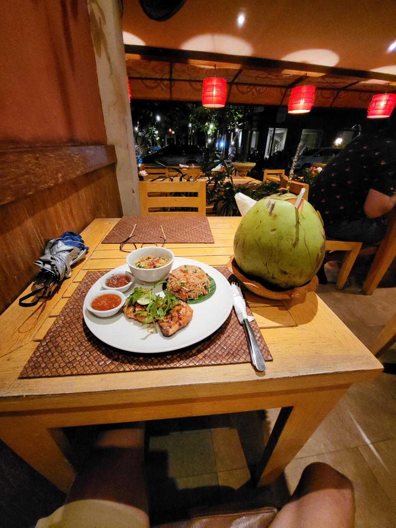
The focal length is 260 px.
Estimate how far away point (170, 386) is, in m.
0.398
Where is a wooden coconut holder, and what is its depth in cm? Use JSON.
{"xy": [273, 293], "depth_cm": 52.8}
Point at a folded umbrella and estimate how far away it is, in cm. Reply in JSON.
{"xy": [55, 265], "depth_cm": 62.2}
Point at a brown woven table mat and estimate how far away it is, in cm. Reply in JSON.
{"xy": [104, 359], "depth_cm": 43.0}
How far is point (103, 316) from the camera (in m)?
0.480
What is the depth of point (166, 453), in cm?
84.1
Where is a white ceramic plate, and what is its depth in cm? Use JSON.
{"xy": [159, 341], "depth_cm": 43.9}
